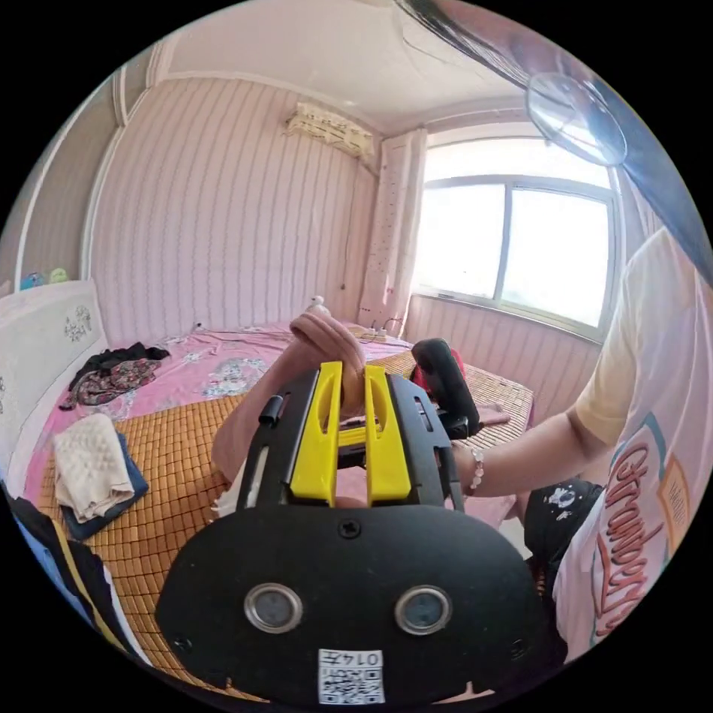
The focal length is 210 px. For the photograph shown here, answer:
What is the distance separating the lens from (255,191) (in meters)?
1.376

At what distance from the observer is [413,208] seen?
1.830 metres

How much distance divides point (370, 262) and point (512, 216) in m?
1.600

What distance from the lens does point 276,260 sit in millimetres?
1741

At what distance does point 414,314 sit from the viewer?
212.9 cm

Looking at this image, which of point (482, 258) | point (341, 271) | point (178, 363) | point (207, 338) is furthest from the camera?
point (341, 271)

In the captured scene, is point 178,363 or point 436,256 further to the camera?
point 436,256

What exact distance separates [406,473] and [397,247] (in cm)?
232.5

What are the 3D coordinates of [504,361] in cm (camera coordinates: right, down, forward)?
(123.6, 3.3, 150.6)

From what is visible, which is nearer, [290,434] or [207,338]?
[290,434]

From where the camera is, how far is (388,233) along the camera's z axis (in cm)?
210.3

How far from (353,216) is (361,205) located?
192mm

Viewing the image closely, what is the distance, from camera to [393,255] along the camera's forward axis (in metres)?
2.052

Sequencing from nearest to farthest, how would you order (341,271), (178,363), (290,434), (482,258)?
(290,434) < (178,363) < (482,258) < (341,271)

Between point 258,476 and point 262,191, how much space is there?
7.099ft

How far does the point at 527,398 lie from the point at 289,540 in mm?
1283

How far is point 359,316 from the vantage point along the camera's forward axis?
250.4 cm

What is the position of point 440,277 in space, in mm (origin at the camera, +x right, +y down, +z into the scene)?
(872, -822, 2001)

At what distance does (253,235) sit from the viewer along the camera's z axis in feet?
5.000

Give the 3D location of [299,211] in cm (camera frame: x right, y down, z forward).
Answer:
(-54.3, -137.8, 169.1)

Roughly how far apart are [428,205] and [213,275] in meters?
2.350

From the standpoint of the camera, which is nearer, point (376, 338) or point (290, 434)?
point (290, 434)

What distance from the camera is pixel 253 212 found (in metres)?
1.445
